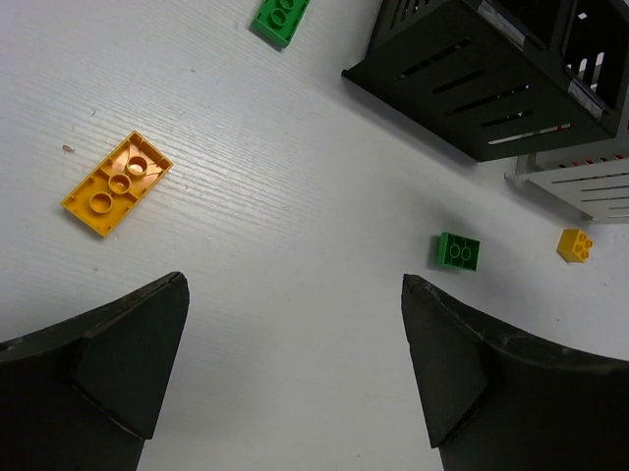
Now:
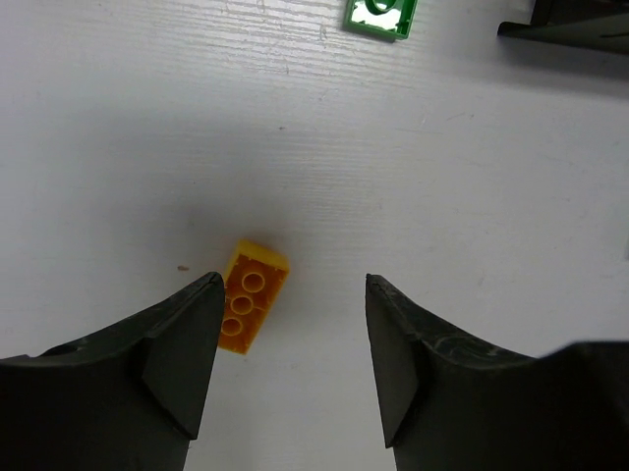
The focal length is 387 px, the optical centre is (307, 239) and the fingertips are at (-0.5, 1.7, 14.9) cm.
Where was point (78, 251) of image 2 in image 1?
out of view
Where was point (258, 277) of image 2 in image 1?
[143, 161]
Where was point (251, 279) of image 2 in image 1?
[135, 161]
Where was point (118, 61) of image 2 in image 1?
out of view
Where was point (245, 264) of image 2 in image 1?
[134, 144]
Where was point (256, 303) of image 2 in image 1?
[133, 185]
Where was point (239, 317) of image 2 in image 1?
[113, 195]
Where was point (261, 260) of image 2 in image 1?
[152, 146]
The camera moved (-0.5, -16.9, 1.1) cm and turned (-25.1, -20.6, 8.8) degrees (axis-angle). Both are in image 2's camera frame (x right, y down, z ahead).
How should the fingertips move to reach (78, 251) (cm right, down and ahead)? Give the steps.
Same point in image 1: out of view, so can't triangulate
Depth by eye: about 22.0 cm
Right of the camera: about -13.2 cm
Down from the camera: about 0.7 cm
Offset = (right, down, depth) - fingertips = (-13.2, 0.7, 22.0) - (-0.5, 1.7, 14.9) = (-12.7, -1.0, 7.1) cm
Between the fingers? no
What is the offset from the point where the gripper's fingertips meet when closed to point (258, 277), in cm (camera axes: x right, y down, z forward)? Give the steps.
Same point in image 1: (143, 161)
Lens distortion: small
With the camera's turn undone = (143, 161) rotated by (25.1, 20.6, -8.8) degrees = (252, -9)
Disparity in y = -9 - 277 = -286 px
Pixels from centre = -9 - 239 = -248 px
Depth = (focal length * move down - pixels from centre * move ahead) / disparity = (387 * (-16.9) - (-248) * 1.1) / (-286) = (-6540.3 - (-272.8)) / (-286) = -6267.5 / (-286) = 21.9 cm
Right of the camera = (x - centre x) * depth / focal length = (258 - 307) * 21.9 / 387 = -2.8 cm
Down from the camera = (y - centre y) * depth / focal length = (277 - 239) * 21.9 / 387 = 2.2 cm
Offset = (right, down, depth) - fingertips = (-2.8, 2.2, 21.9) - (-0.5, 1.7, 14.9) = (-2.3, 0.5, 7.0) cm
Between the fingers? no
